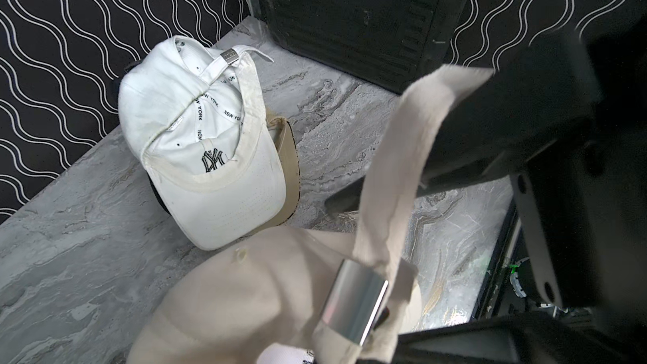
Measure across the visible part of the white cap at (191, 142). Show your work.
Physical size ≈ 16.5 cm
Edge pixels: (135, 155), (266, 127)
Apparent size = √((266 − 135)² + (155 − 127)²) = 134 px
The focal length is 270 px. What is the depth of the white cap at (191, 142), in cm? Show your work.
Distance = focal length × physical size / apparent size = 270 × 16.5 / 134 = 33.2 cm
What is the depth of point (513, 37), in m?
0.448
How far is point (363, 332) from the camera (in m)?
0.081
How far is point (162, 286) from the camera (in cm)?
39.7
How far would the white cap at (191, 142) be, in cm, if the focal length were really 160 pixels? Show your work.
Distance = focal length × physical size / apparent size = 160 × 16.5 / 134 = 19.7 cm
